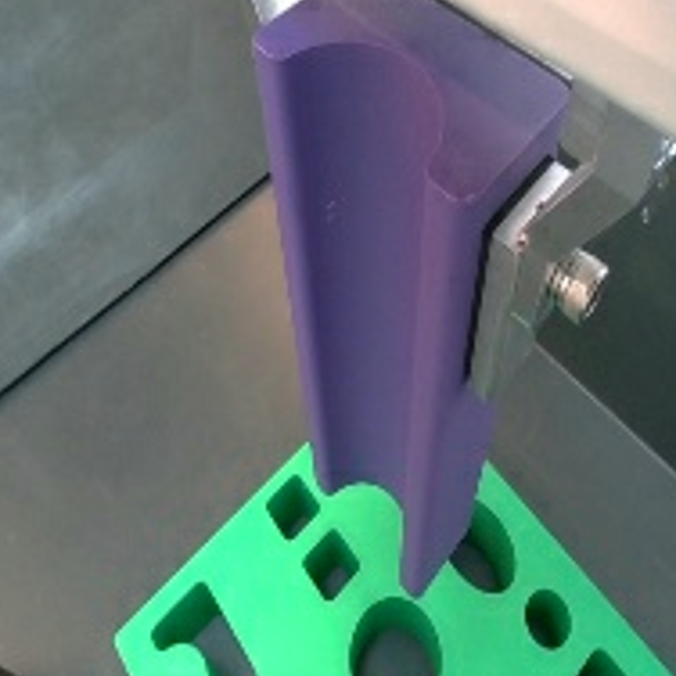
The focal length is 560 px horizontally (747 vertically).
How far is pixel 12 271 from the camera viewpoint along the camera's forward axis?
479mm

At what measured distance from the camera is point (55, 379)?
47.9 cm

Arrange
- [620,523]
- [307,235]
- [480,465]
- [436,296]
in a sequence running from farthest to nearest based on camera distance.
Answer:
[620,523] > [480,465] > [307,235] > [436,296]

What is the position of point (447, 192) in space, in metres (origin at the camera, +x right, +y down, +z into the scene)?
(0.020, -0.020, 0.104)

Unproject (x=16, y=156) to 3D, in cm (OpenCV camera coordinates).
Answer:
(-26.5, -11.2, 48.2)

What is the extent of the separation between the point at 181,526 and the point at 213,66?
329mm

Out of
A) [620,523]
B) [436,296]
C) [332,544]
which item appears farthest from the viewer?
[620,523]

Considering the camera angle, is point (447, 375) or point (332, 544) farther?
point (332, 544)

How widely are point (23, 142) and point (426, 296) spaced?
1.547 ft

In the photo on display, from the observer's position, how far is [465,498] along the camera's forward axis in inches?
7.74

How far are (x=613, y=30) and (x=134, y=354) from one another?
0.466 meters

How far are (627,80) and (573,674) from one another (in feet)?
0.970

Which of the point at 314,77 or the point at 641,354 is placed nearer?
the point at 314,77

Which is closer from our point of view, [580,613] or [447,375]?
[447,375]

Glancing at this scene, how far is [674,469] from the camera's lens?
39.7 centimetres

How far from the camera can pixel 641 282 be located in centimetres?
35.7

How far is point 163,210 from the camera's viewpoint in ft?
1.735

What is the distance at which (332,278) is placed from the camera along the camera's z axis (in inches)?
6.45

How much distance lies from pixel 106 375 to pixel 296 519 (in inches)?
7.72

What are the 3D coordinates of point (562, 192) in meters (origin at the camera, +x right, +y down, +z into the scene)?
(0.042, -0.020, 0.104)

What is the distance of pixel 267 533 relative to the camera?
0.349 meters

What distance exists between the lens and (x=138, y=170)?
20.48 inches

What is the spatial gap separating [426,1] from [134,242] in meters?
0.436
